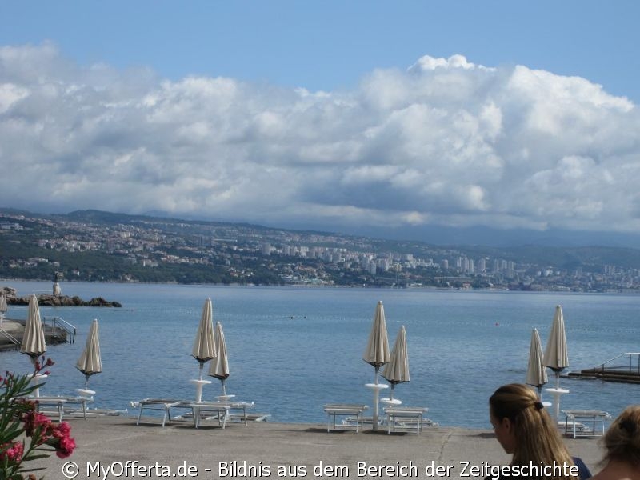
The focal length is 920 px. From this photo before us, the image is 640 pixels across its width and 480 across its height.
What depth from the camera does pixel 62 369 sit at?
49.8 meters

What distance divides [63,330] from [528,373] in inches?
2429

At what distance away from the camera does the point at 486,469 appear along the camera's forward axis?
41.5ft

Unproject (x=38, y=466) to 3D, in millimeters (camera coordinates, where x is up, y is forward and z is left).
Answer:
(-2960, 12039, 3669)

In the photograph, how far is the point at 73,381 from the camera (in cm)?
4359

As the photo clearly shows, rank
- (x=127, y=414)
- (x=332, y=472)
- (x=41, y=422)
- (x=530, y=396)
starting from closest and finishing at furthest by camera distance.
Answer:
(x=530, y=396)
(x=41, y=422)
(x=332, y=472)
(x=127, y=414)

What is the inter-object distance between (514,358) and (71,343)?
33410mm

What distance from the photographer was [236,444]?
48.4 ft

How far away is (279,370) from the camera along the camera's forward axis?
52.0m

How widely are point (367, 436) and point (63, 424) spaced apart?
1114 centimetres

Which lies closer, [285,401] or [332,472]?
[332,472]

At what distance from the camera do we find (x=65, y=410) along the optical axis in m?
19.6

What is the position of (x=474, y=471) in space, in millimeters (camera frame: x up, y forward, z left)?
(-3197, 12734, -2126)

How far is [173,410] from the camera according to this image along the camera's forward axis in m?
28.6

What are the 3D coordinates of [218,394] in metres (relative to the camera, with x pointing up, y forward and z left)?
(-6.61, 39.59, 4.34)

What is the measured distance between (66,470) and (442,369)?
4475 cm

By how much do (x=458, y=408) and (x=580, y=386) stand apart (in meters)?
11.7

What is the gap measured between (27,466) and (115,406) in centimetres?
2243

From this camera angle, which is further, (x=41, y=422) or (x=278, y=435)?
(x=278, y=435)

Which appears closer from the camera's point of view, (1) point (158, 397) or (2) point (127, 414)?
(2) point (127, 414)

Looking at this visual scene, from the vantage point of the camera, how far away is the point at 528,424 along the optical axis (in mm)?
4285

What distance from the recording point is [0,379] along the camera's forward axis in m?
5.97

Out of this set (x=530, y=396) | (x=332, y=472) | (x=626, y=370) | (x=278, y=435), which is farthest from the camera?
(x=626, y=370)
